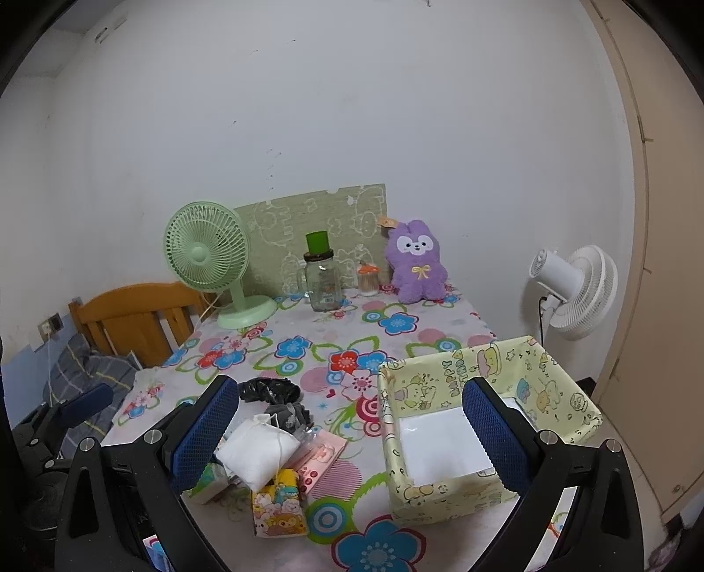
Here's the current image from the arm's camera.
Depth estimate for the open yellow patterned box at pixel (436, 438), please. Roughly is fine. Don't use digits.
=> twenty-seven centimetres
Depth estimate for pixel (388, 283), please. Roughly is fine. Don't use digits.
=> seventy-seven centimetres
Depth estimate for pixel (383, 525), please. Roughly is fine. Don't use digits.
=> twenty centimetres
Depth estimate for pixel (378, 461), please. Roughly is fine. Don't use digits.
=> twenty-seven centimetres
Depth estimate for pixel (304, 419), please. Roughly is fine. Don't use digits.
=> thirty-one centimetres
Depth estimate for pixel (195, 392), please. Roughly is fine. Don't use digits.
=> forty-two centimetres
Depth estimate for pixel (396, 239), please. Roughly is fine. Don't use digits.
=> sixty-six centimetres
distance camera pixel (270, 511)
Roughly is fine. Don't use digits.
=> nineteen centimetres
